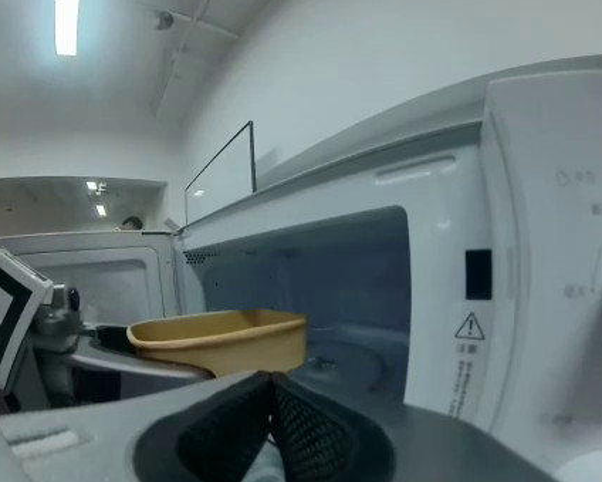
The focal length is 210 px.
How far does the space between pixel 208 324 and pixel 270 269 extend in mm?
217

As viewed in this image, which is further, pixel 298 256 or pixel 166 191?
pixel 166 191

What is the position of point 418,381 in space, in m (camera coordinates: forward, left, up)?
(0.100, -0.068, -0.076)

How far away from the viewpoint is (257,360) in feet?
0.467

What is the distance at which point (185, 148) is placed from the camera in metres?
2.417

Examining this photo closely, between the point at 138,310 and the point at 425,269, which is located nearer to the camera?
the point at 425,269

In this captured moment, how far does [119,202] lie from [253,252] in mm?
5638

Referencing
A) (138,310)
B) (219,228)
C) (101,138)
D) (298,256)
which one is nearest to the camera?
(219,228)

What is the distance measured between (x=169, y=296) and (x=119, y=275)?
75mm

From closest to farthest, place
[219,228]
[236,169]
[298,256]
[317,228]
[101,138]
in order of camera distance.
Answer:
[317,228]
[219,228]
[298,256]
[236,169]
[101,138]

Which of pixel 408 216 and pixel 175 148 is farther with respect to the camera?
pixel 175 148

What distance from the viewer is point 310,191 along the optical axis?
142 mm

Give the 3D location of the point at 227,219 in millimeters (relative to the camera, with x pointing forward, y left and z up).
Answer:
(200, 70, 22)

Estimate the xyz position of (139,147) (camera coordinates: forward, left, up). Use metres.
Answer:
(2.213, 2.015, 1.271)

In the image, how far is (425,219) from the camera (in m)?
0.102

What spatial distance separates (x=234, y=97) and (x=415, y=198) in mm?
1930

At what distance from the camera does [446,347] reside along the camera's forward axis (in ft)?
0.304

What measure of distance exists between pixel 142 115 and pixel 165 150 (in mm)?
595

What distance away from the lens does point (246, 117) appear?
1418 millimetres

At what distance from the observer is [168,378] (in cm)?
9.0

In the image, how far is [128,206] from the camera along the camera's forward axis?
175.60 inches

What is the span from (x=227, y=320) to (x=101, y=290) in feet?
0.574

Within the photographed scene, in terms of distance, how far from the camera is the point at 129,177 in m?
2.128
